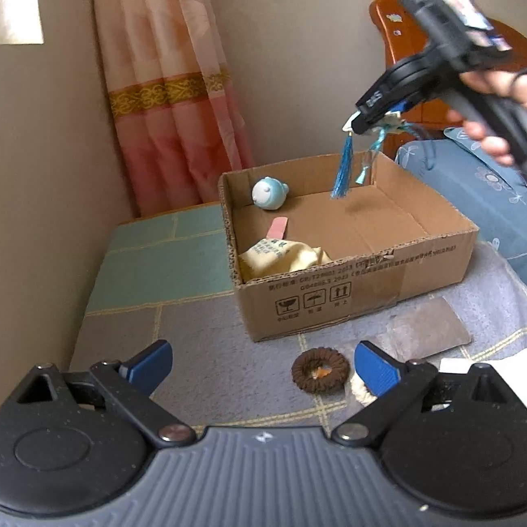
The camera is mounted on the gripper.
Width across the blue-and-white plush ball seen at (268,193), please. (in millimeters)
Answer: 48 mm
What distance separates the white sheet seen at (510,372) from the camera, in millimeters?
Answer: 191 mm
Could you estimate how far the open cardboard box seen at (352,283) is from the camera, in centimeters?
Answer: 25.9 cm
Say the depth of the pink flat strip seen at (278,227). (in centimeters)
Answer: 39.7 cm
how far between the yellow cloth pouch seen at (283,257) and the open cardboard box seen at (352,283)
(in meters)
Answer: 0.076 m
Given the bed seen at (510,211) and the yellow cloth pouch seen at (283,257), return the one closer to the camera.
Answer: the yellow cloth pouch
